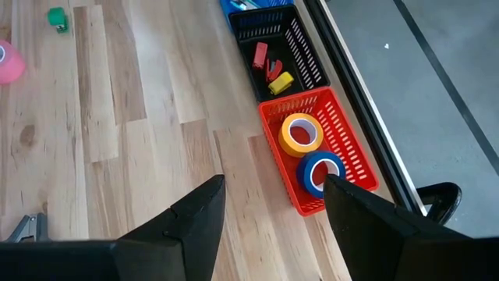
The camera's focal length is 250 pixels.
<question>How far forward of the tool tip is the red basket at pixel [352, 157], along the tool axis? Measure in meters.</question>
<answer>0.220 m</answer>
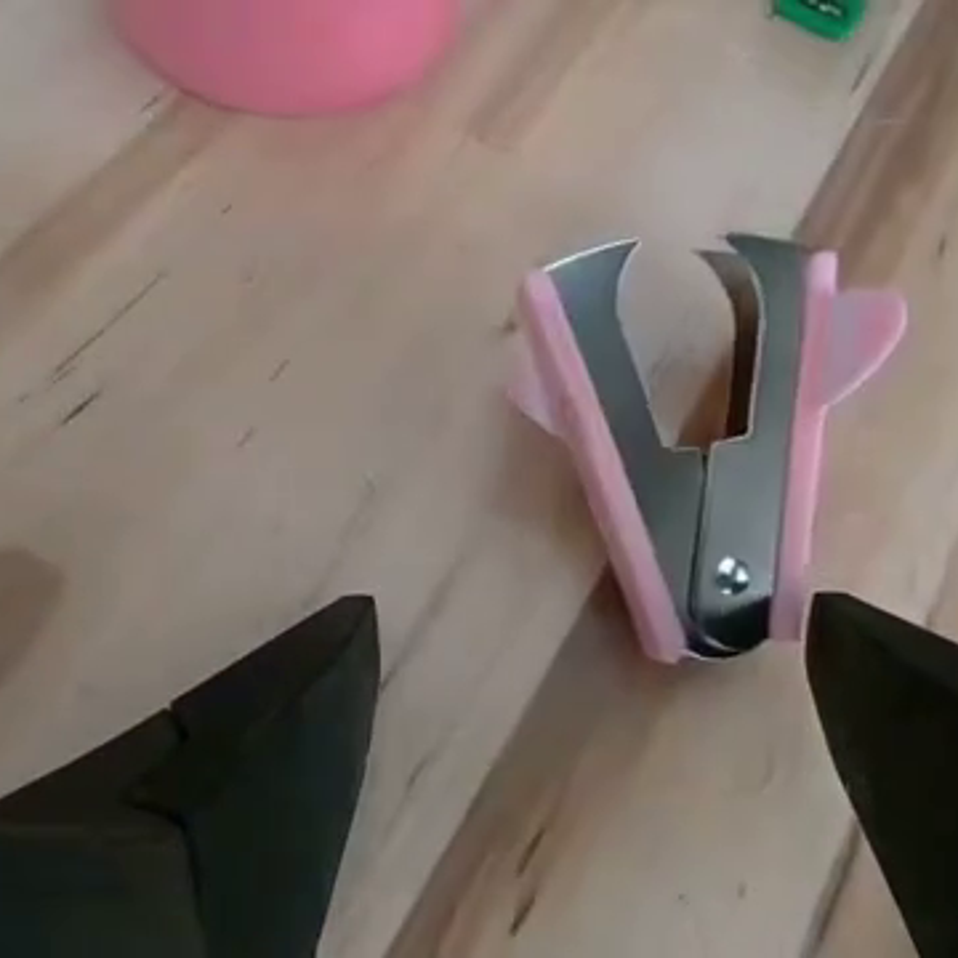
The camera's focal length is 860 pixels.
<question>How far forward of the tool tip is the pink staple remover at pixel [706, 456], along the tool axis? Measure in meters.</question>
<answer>0.013 m</answer>
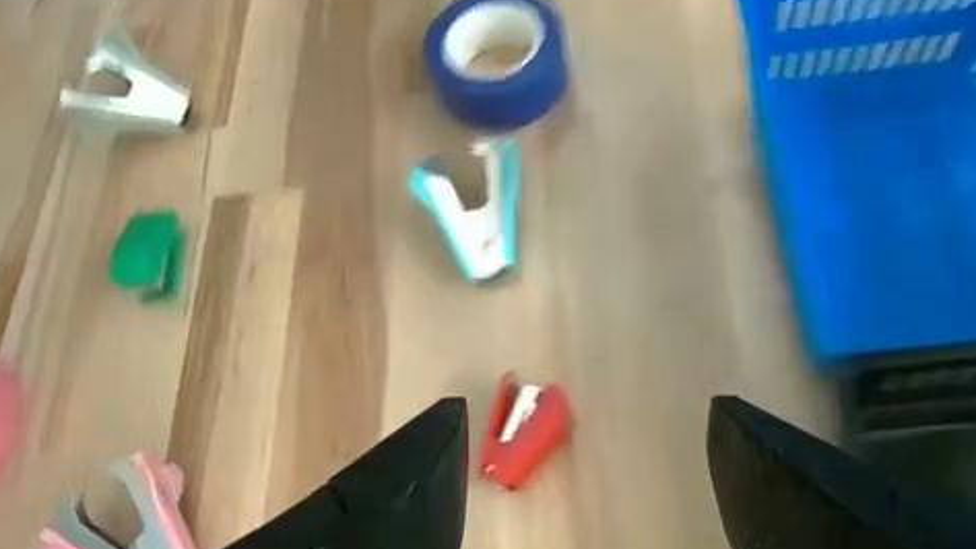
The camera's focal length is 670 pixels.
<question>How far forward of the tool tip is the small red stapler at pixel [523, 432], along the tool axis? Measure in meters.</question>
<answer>0.108 m</answer>
